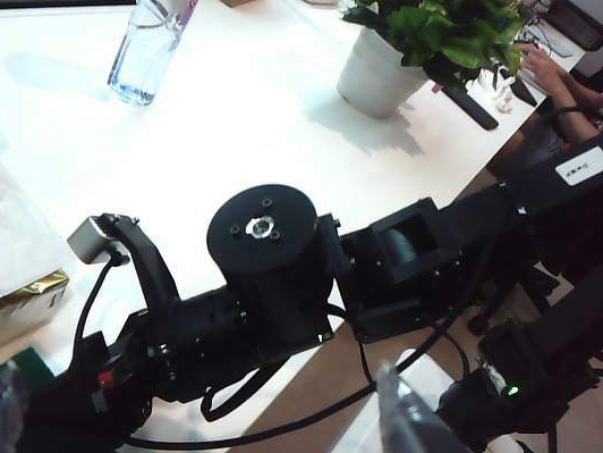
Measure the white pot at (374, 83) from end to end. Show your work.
Actual size ≈ 12.3 cm
Endpoints: (349, 56), (404, 100)
Apparent size = √((404 − 349)² + (100 − 56)²) = 70 px
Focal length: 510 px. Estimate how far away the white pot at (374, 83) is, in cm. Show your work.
Depth = focal length × actual size / apparent size = 510 × 12.3 / 70 = 89.6 cm
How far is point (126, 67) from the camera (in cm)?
61.3
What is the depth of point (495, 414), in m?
0.45
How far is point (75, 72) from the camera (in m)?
0.63
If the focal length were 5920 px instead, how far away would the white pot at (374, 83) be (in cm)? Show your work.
Depth = focal length × actual size / apparent size = 5920 × 12.3 / 70 = 1040.2 cm
